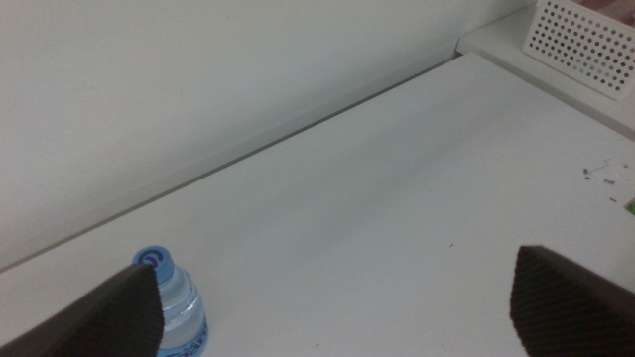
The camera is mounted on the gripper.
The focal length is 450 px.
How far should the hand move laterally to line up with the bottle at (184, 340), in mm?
137 millimeters to the left, more or less.
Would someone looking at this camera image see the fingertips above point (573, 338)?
Yes.
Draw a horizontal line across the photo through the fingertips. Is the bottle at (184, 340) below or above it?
The bottle at (184, 340) appears below the fingertips in the photo.
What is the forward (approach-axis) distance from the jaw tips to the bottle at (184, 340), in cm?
Around 26.2 centimeters to go.
